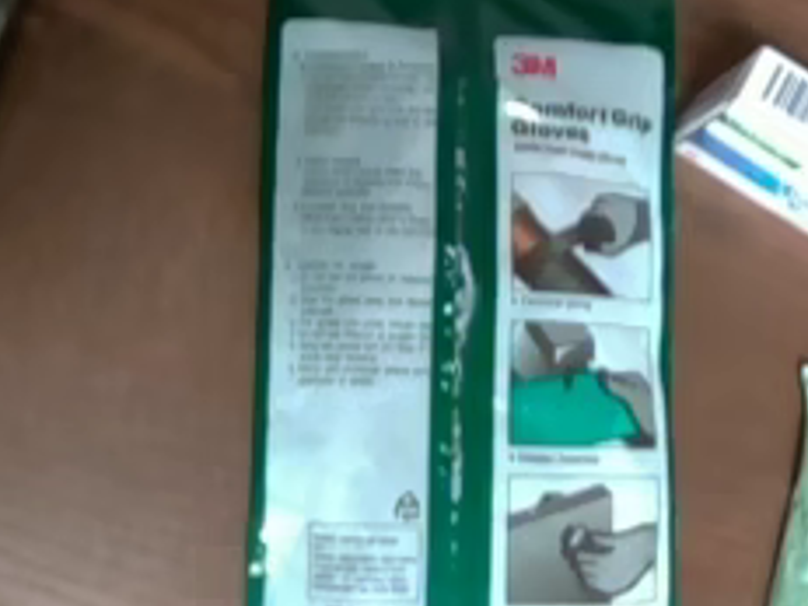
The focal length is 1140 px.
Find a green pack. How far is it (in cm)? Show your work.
Position in the image: (470, 397)
Edge pixels: (257, 401), (666, 401)
Span in pixels = 666 - 257 = 409 px
Actual span ≈ 13.0 cm
Depth = focal length · actual span / span in pixels = 1140 · 13.0 / 409 = 36.2 cm
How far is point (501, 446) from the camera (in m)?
0.351
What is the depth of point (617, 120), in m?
0.377
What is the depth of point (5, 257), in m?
0.351
